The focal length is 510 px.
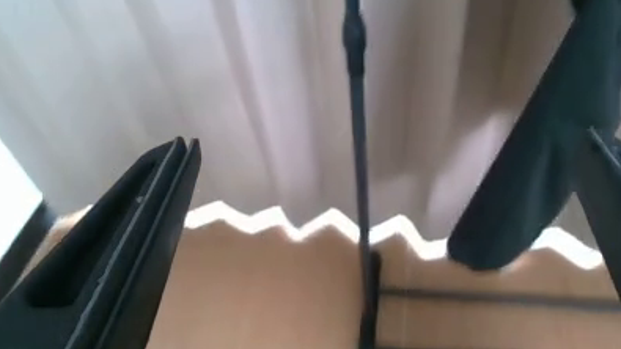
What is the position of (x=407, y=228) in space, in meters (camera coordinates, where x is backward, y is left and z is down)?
(-1.515, -0.294, 0.164)

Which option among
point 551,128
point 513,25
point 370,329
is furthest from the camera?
point 370,329

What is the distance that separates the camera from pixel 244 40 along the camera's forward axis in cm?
118.1

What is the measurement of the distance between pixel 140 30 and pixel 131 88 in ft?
0.692

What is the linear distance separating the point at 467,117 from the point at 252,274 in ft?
2.590

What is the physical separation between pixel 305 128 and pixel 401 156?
257 mm

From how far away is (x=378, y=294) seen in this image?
1.424m

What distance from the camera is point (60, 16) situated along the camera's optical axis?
1275 mm

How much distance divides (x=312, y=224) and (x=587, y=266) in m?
0.830

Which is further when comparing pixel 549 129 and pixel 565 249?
pixel 565 249

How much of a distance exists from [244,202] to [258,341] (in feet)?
1.475

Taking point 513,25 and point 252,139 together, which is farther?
point 252,139

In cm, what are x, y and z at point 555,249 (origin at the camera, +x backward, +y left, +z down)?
(-141.5, -70.5, 21.6)

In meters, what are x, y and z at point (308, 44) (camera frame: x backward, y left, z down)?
(-1.134, 0.002, -0.287)

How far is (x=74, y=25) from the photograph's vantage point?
128.5 centimetres

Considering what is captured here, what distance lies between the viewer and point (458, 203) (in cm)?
136.3

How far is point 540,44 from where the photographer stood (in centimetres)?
96.8

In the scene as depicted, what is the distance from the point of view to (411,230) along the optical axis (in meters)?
1.516

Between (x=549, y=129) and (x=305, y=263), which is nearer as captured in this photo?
(x=549, y=129)

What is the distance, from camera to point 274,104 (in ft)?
4.276

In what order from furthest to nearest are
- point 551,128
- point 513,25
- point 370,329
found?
point 370,329
point 513,25
point 551,128

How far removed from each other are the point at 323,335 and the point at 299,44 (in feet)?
2.496

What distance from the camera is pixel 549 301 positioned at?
136.8 cm
